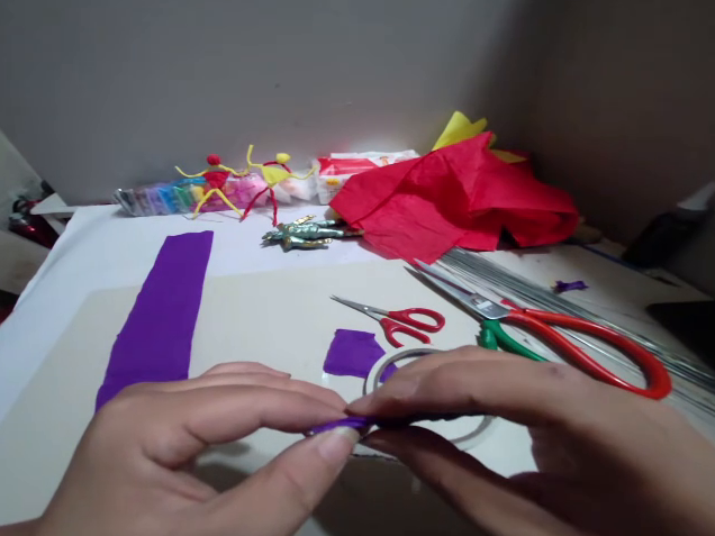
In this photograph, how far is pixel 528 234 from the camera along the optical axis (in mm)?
400

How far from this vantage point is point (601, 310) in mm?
348

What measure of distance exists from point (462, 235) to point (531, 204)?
0.082m

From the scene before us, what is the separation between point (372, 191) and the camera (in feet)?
1.512

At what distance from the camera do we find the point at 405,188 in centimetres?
46.0

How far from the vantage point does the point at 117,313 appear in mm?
324

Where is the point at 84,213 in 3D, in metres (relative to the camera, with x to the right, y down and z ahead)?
(-0.466, -0.123, 0.530)

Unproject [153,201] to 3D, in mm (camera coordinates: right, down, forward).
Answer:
(-318, -137, 498)

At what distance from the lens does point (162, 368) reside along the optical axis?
0.893 ft

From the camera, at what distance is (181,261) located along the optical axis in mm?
404

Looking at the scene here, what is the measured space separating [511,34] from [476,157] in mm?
262

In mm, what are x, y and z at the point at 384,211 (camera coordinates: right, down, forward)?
(33, -98, 457)

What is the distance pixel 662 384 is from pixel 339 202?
376 mm

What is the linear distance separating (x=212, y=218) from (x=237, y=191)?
0.221 ft

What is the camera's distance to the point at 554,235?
398mm

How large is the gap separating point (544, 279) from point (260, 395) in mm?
336

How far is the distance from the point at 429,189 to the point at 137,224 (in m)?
0.432

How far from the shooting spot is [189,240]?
449mm
